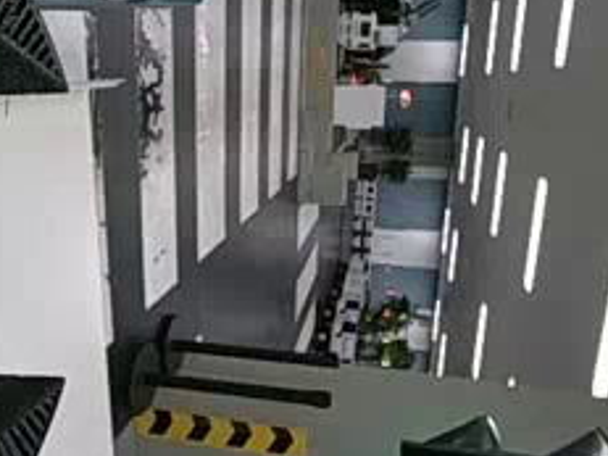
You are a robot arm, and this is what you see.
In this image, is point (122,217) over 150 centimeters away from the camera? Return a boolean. true
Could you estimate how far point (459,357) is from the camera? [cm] About 1050.1 centimeters.
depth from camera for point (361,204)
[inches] Point (361,204) sits about 519.1 inches away.
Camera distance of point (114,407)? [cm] I'd estimate 237.8 centimeters.
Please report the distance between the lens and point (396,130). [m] I'd say 12.892 meters.
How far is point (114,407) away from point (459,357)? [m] About 9.024 meters apart.
